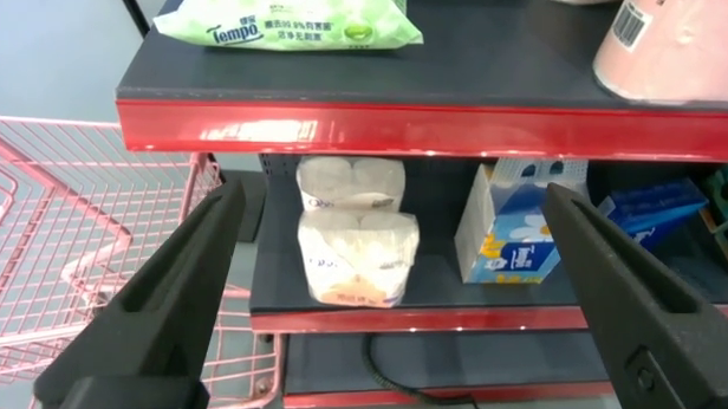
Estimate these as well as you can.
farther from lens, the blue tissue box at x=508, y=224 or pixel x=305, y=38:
The blue tissue box at x=508, y=224.
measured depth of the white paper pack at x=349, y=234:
54.7 centimeters.
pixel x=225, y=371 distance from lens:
105.9 centimeters.
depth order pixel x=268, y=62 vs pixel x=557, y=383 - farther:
Pixel x=557, y=383.
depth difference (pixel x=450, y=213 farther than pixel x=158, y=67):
45.0 centimeters.
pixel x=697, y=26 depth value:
26.4 centimeters.
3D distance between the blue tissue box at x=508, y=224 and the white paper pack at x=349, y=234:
21.9 centimeters.
